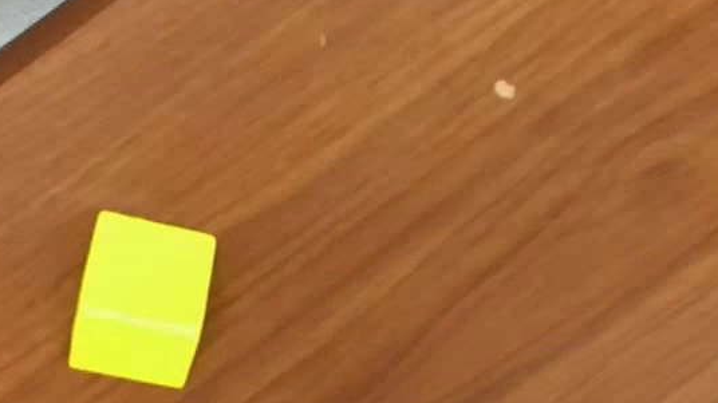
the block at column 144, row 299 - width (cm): 3.1
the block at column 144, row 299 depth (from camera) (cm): 24.2
